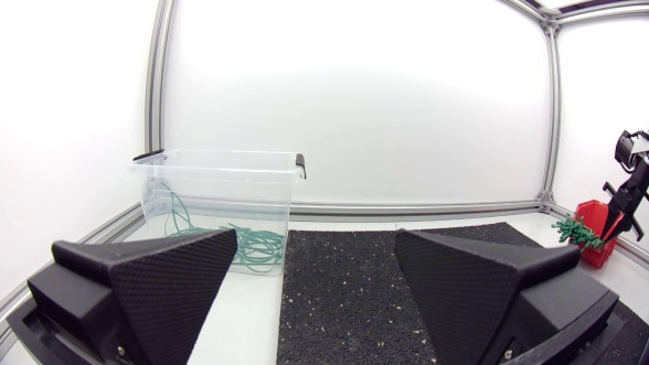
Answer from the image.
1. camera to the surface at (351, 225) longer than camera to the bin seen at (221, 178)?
yes
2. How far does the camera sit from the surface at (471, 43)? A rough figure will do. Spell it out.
fifty-seven centimetres
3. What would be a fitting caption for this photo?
A robot gripper faces a white-walled workspace with a clear tub of green strands and a red container.
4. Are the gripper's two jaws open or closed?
The jaws are open, with a wide gap between them.
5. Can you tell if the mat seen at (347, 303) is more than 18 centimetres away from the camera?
yes
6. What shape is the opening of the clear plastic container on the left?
The opening is roughly rectangular.
